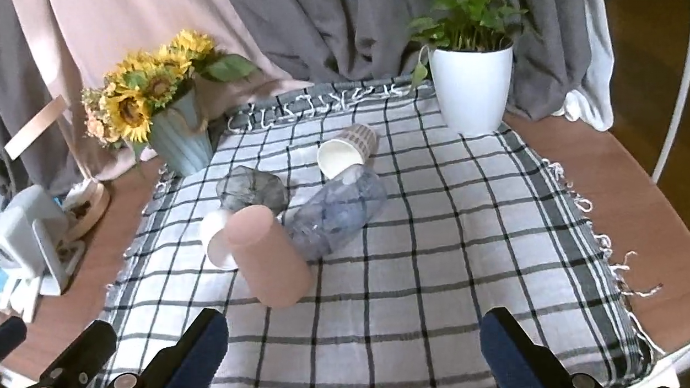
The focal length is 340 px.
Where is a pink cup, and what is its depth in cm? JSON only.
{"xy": [276, 275], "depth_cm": 34.6}
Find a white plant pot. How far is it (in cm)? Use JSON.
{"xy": [472, 83], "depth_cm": 45.9}
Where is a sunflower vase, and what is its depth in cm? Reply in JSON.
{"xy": [178, 140], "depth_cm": 56.9}
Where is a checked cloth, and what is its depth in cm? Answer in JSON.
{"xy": [377, 362], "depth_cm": 30.9}
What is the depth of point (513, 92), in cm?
55.7
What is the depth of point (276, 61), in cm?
68.8
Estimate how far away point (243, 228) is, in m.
0.33
